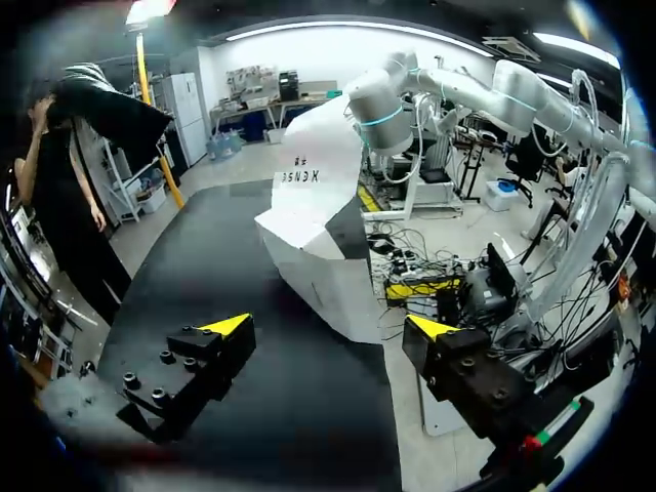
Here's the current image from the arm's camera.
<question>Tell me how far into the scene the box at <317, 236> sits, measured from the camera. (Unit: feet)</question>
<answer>The depth is 0.8 feet.</answer>
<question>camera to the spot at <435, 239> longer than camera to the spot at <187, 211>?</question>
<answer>yes</answer>
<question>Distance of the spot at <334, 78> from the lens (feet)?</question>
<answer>11.8 feet or so.</answer>
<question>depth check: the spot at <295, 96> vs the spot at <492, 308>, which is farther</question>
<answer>I think the spot at <295, 96>.</answer>
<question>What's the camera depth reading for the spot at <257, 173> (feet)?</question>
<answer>Roughly 8.9 feet from the viewpoint.</answer>
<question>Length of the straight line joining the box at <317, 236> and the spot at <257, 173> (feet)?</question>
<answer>Around 9.2 feet.</answer>
